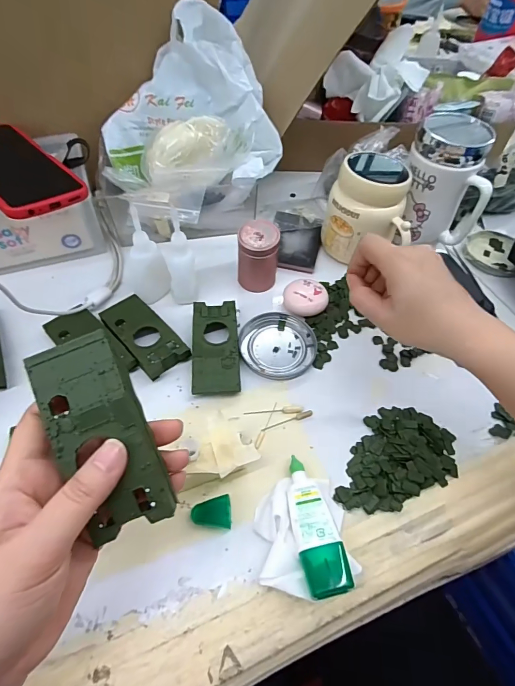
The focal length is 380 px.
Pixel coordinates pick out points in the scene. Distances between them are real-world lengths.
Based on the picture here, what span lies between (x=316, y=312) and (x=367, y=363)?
7.6 centimetres

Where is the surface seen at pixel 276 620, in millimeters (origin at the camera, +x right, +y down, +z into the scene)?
(13, 194, 263)

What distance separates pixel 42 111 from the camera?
56.4cm

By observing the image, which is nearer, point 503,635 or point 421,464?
point 421,464

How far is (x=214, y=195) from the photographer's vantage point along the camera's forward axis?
1.470 feet

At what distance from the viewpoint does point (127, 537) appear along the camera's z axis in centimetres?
28.6

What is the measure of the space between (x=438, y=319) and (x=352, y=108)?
0.391 m

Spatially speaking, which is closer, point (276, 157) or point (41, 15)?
point (276, 157)

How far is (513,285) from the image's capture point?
0.457 m

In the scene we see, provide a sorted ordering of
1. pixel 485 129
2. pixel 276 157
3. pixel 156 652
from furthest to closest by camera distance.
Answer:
1. pixel 276 157
2. pixel 485 129
3. pixel 156 652

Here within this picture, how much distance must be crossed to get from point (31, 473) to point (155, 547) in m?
0.135

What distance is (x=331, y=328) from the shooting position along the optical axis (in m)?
0.411

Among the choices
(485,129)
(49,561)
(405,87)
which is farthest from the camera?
(405,87)

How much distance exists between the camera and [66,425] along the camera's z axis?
19.7cm

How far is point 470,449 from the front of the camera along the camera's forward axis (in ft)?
1.101

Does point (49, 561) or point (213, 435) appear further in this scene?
point (213, 435)

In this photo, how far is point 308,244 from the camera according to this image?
48.2cm

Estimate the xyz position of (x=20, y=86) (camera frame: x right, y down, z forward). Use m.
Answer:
(-0.331, -0.359, 0.528)

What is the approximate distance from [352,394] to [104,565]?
0.251 m

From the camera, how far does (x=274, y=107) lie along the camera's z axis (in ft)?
1.774

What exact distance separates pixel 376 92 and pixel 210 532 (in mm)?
565

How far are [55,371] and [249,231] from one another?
256 mm

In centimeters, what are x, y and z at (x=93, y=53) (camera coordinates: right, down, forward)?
(-25.7, -45.3, 59.1)
